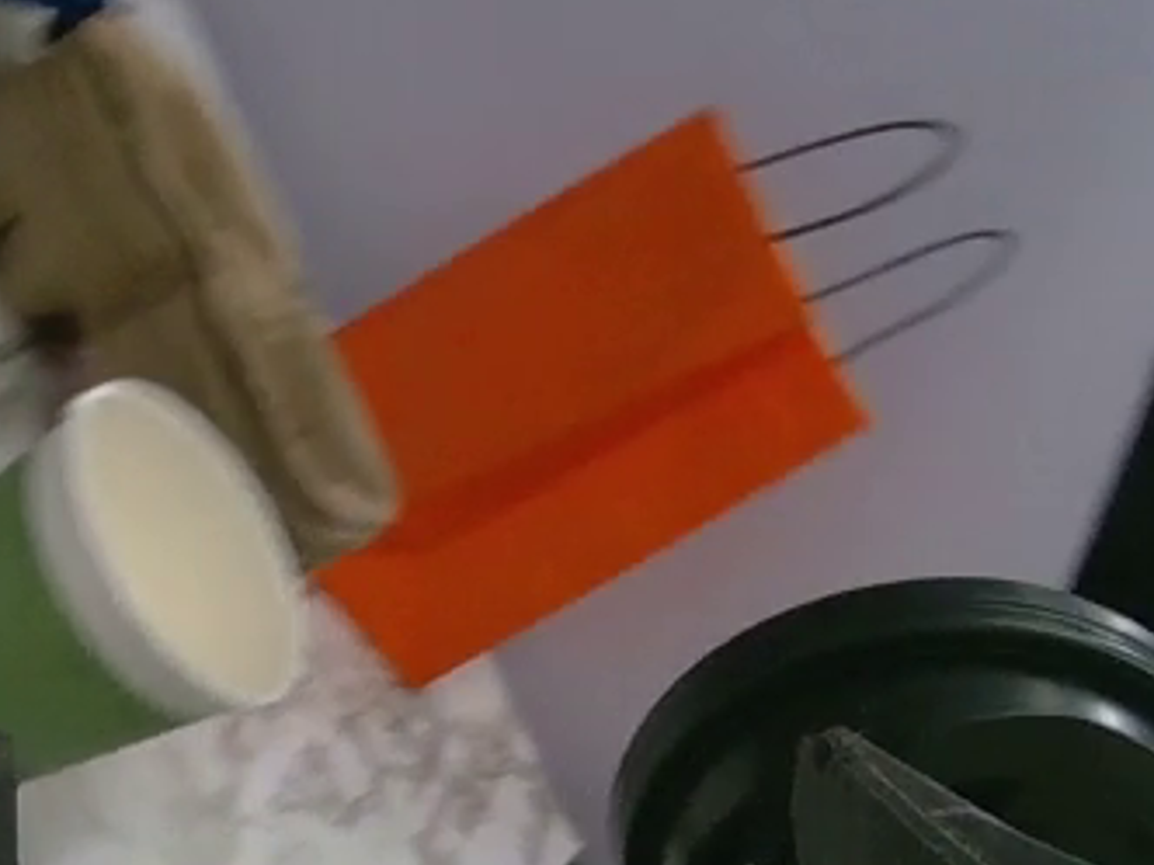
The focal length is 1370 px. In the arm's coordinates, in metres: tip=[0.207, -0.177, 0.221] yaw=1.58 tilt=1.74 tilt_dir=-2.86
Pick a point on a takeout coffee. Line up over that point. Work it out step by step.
Takeout coffee: pixel (53, 595)
Going straight down, the gripper lands: left of the image
Gap right in the image ≈ 0.011 m
Gap up in the image ≈ 0.148 m
Image right, in the arm's axes = (cos(yaw), sin(yaw)) = (cos(1.58), sin(1.58)) = (-0.009, 1.000)
Image up, in the arm's axes = (-sin(yaw), cos(yaw)) = (-1.000, -0.009)
Move = gap right × image right + gap up × image up = 0.011 × (-0.009, 1.000) + 0.148 × (-1.000, -0.009) = (-0.148, 0.010) m
Target = tip + move = (0.207, -0.177) + (-0.148, 0.010) = (0.059, -0.167) m
Distance to move = √((-0.148)² + 0.010²) = 0.148 m
Lined up before moving (within 0.02 m)? 0.148 ≥ 0.02, so no
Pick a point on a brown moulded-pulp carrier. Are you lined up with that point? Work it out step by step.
Brown moulded-pulp carrier: pixel (158, 231)
Going straight down, the gripper lands: left of the image
Gap right in the image ≈ -0.012 m (measured in the arm's xy plane; from this camera angle, the point appears right of the landing spot)
Gap up in the image ≈ 0.363 m
Image right, in the arm's axes = (cos(yaw), sin(yaw)) = (cos(1.58), sin(1.58)) = (-0.009, 1.000)
Image up, in the arm's axes = (-sin(yaw), cos(yaw)) = (-1.000, -0.009)
Move = gap right × image right + gap up × image up = -0.012 × (-0.009, 1.000) + 0.363 × (-1.000, -0.009) = (-0.363, -0.015) m
Target = tip + move = (0.207, -0.177) + (-0.363, -0.015) = (-0.156, -0.192) m
Distance to move = √((-0.363)² + (-0.015)²) = 0.363 m
Lined up (within 0.02 m)? 0.363 ≥ 0.02, so no
